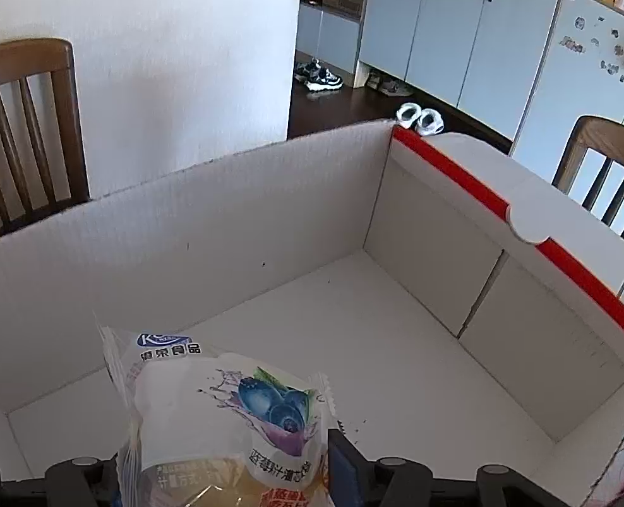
* **the spot at x=276, y=93 or the open box @ x=180, y=258 in front:** the open box @ x=180, y=258
* **relative depth the spot at x=430, y=129 wrt the spot at x=447, y=379:** 195.5 cm
* **the spot at x=180, y=81 depth (from camera):** 100.1 cm
